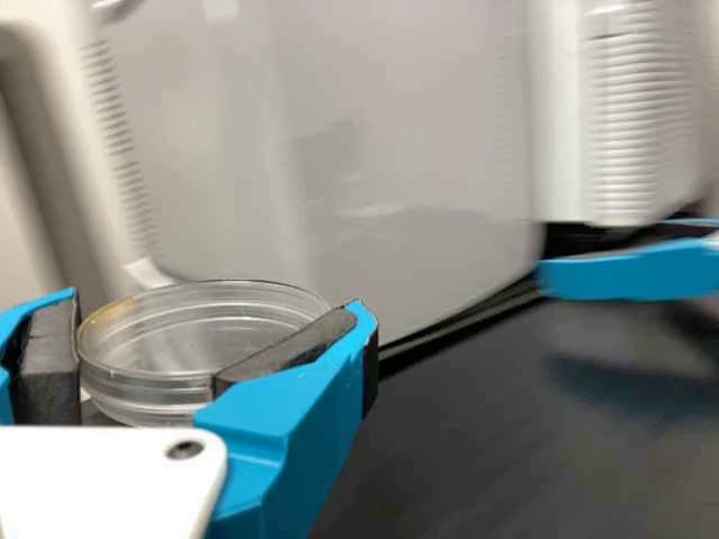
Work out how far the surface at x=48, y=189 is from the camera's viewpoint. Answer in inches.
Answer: 10.8 in
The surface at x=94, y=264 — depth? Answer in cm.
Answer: 29.2 cm
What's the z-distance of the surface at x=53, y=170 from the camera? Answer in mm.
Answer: 273 mm
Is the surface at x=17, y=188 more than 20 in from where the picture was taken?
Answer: no
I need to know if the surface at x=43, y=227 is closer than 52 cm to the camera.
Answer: yes
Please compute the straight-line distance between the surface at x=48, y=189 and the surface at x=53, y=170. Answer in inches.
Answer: 0.4 in
